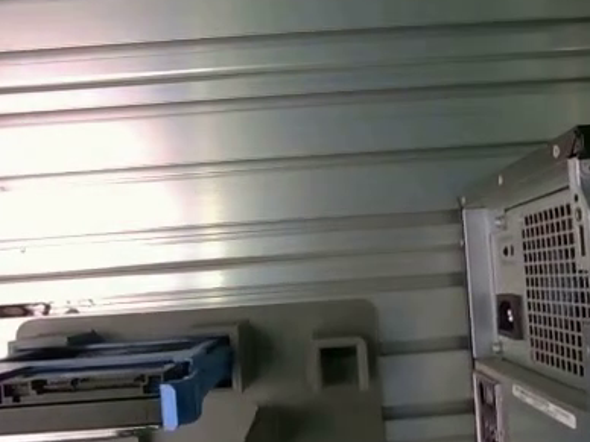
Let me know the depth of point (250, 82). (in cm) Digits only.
38.7
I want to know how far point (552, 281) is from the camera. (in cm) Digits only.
26.9
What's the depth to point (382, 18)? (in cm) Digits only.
38.8
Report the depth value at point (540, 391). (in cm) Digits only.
25.0
